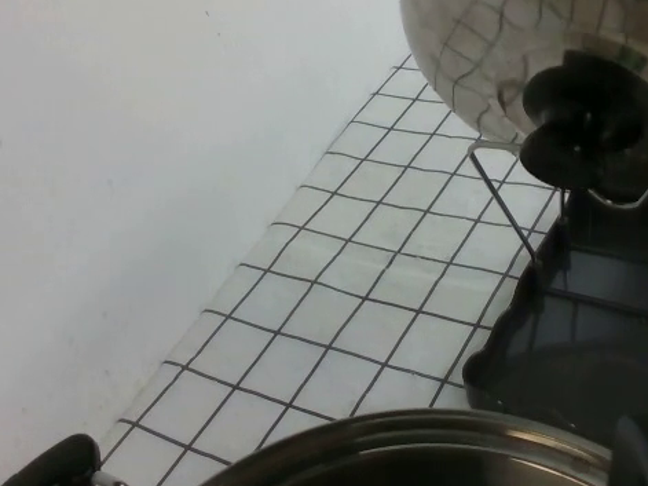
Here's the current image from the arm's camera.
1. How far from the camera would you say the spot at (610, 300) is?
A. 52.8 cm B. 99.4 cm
A. 52.8 cm
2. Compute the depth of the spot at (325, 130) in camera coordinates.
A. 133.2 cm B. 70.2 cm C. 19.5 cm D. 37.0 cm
B. 70.2 cm
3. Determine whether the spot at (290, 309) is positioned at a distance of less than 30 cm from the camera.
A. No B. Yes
A. No
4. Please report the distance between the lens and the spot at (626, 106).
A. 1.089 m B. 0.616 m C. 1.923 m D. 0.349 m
D. 0.349 m
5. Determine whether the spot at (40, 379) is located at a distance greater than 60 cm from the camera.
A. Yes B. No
B. No
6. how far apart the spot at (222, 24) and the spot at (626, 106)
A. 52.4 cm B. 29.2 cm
B. 29.2 cm
